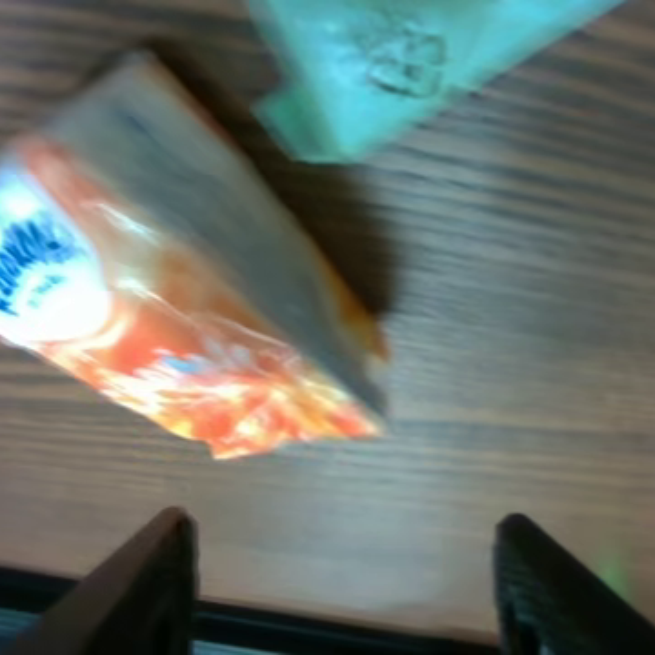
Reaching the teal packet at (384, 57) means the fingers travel 0.003m to the right, 0.071m up and 0.003m forward.
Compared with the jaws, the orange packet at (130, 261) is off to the left.
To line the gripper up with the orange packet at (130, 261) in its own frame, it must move 0.043m up.
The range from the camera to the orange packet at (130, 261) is 0.089m.
